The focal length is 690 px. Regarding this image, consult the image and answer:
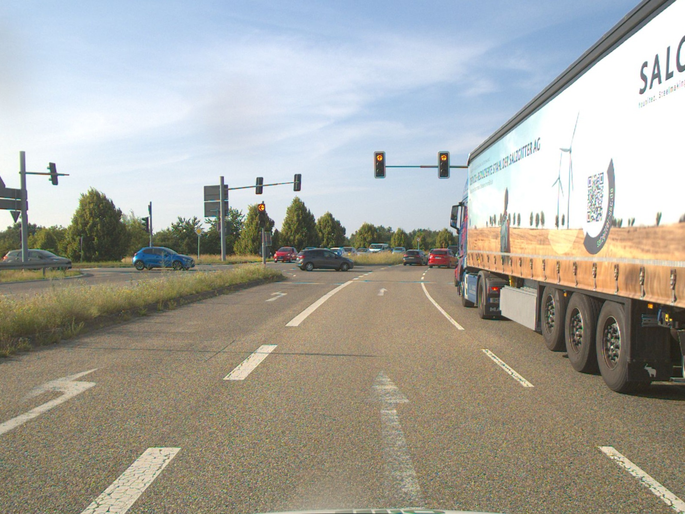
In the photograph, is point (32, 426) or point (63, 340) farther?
point (63, 340)

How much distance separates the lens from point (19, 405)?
6750 millimetres

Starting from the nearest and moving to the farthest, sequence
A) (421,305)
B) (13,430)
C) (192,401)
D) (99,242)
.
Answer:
(13,430)
(192,401)
(421,305)
(99,242)

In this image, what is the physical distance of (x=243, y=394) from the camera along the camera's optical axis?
738 cm

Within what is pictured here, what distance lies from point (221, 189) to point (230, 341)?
5096 centimetres

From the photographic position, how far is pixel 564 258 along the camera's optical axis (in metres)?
9.61

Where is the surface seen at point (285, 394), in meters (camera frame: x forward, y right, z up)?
(7.41, -0.61, -1.40)

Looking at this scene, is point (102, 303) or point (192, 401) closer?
point (192, 401)

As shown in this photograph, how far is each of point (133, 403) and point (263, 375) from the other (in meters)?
1.85

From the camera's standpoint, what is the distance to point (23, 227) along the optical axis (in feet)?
144

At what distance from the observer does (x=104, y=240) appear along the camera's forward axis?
70.7 meters

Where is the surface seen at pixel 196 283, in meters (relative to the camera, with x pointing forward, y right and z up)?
(22.46, -4.71, -0.82)

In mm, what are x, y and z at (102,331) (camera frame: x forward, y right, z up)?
(12841, -4424, -1313)

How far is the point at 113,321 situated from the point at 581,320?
927cm

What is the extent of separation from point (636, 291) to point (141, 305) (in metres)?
12.2

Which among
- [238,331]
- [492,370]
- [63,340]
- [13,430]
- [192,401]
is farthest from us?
[238,331]

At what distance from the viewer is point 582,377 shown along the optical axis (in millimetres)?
8587

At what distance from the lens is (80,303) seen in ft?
43.0

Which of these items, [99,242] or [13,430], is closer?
[13,430]

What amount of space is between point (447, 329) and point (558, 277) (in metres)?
4.00

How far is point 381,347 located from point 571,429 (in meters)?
5.25

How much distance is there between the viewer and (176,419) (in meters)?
6.22

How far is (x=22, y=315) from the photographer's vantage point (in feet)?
36.5
